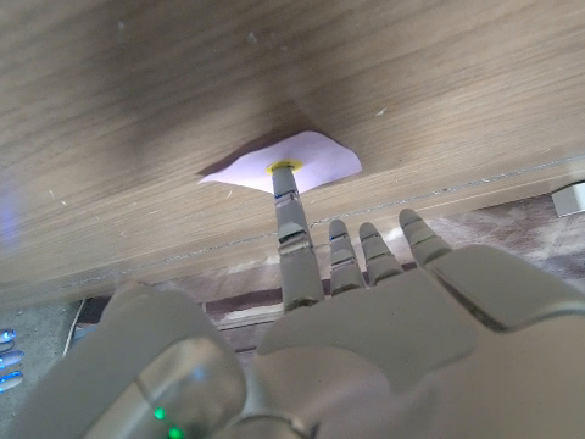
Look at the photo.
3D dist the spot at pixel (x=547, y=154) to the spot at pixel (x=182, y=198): 33 centimeters.
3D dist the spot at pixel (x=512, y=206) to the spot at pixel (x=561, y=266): 13 centimeters.
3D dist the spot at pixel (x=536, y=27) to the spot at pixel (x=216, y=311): 71 centimeters.
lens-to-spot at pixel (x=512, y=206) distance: 49 centimeters.
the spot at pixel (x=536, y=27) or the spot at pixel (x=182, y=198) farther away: The spot at pixel (x=182, y=198).
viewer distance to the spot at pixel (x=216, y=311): 69 centimeters.
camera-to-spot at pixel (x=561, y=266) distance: 44 centimeters.
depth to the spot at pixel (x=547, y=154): 24 centimeters.
